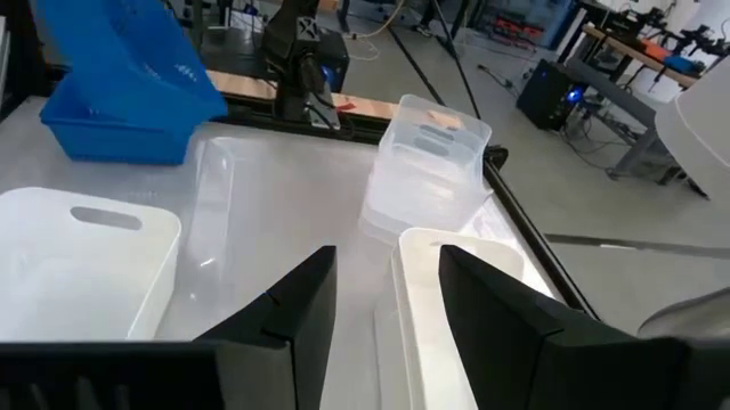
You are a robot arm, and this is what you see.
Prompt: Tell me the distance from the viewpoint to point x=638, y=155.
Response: Around 108.6 in.

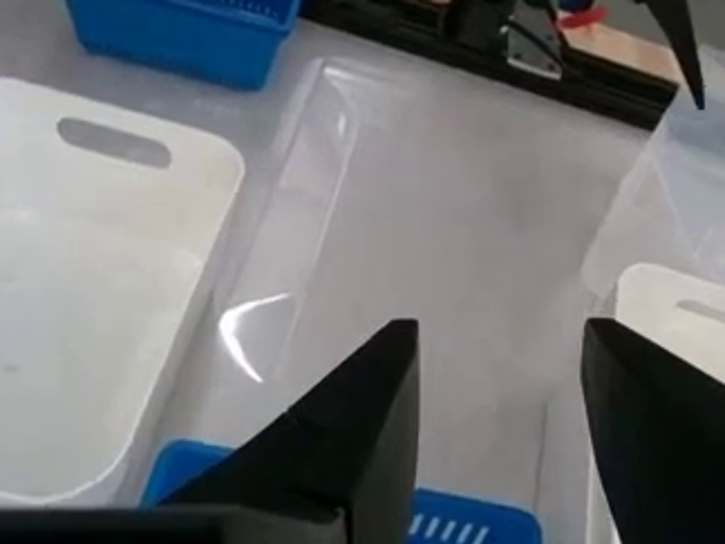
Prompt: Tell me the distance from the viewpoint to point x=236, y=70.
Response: Around 20.4 in.

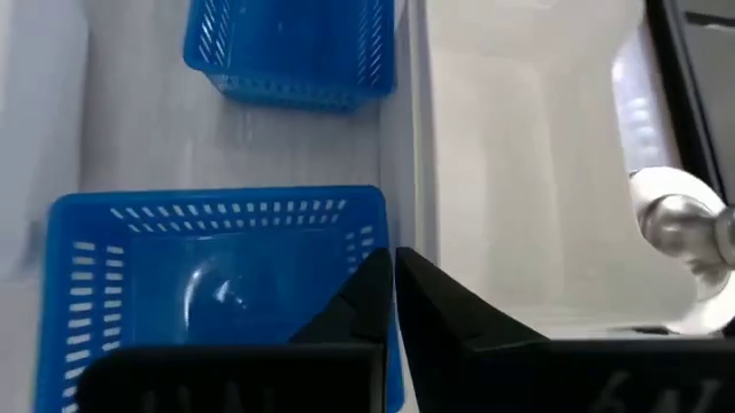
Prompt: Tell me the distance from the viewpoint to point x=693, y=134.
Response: Around 12.9 in.

